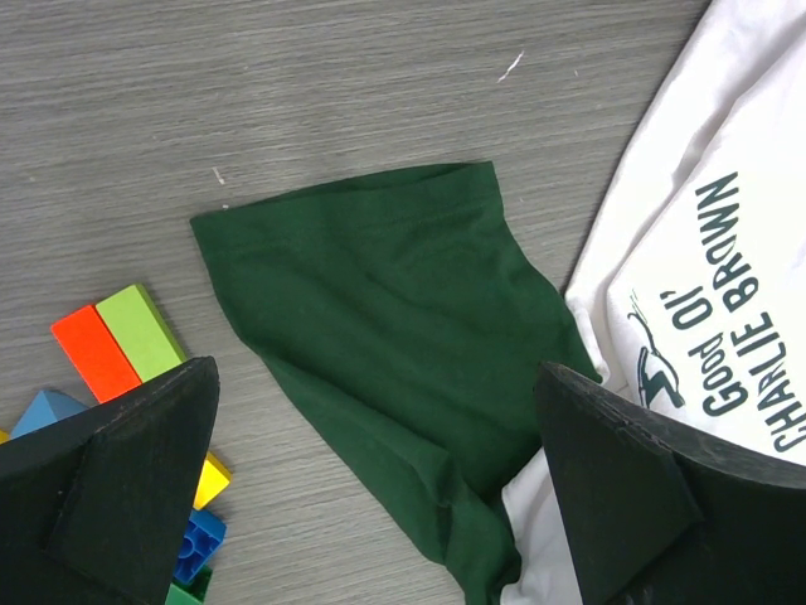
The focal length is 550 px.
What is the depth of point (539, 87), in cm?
33.3
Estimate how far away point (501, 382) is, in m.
0.336
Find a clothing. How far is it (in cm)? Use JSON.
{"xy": [742, 301], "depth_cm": 35.6}
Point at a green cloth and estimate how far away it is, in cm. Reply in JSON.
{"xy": [393, 308], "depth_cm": 32.5}
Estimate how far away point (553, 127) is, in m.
0.336
